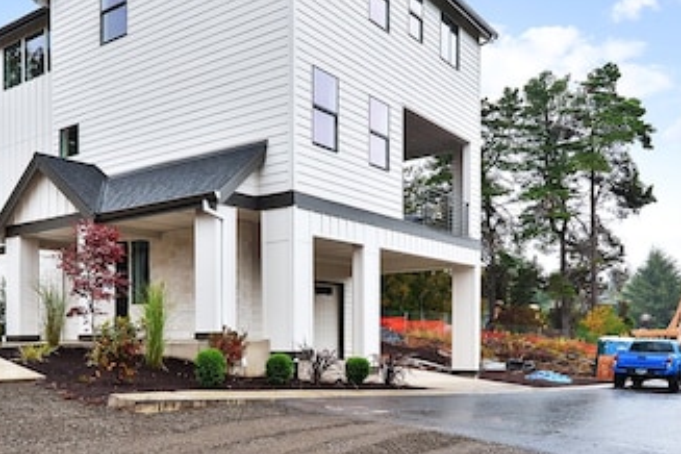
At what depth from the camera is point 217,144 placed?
14.2 meters

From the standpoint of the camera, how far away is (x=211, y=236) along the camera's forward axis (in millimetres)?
12659

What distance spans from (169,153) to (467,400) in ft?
23.7

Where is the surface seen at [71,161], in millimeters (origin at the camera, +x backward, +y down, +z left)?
(-15970, -1438, 5876)

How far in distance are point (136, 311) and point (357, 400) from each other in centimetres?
645

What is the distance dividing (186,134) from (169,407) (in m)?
6.87

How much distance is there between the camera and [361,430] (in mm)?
8406

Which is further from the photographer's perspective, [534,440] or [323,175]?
[323,175]

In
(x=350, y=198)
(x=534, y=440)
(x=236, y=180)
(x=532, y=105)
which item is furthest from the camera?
(x=532, y=105)

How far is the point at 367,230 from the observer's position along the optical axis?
1562 centimetres

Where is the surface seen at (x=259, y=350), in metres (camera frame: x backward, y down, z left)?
(-13.77, 2.24, 1.50)

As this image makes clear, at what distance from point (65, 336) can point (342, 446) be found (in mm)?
10771

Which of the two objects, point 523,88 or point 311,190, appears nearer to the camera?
point 311,190

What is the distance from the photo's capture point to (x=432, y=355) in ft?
83.4

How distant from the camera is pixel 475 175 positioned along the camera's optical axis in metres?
21.9

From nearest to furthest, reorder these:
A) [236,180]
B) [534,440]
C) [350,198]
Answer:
[534,440] < [236,180] < [350,198]

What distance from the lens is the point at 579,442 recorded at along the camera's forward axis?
29.5ft

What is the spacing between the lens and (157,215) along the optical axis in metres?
13.5

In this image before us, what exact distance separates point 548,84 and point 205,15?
29.9 meters

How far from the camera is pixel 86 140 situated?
54.7 feet

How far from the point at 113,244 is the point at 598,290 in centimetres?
3989

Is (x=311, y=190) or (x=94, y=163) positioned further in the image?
(x=94, y=163)

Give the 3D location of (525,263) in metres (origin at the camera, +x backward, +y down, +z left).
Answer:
(-41.57, 1.86, -9.51)
